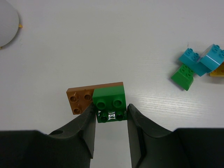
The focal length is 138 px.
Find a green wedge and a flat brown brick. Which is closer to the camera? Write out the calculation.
Green wedge: pixel (182, 77), depth: about 29.8 cm
Flat brown brick: pixel (80, 99), depth: about 14.7 cm
Compare the depths: 14.7 < 29.8
Answer: flat brown brick
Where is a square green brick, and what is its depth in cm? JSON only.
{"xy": [110, 99], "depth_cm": 13.1}
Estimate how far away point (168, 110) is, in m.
0.32
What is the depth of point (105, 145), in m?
0.33
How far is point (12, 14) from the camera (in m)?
0.37
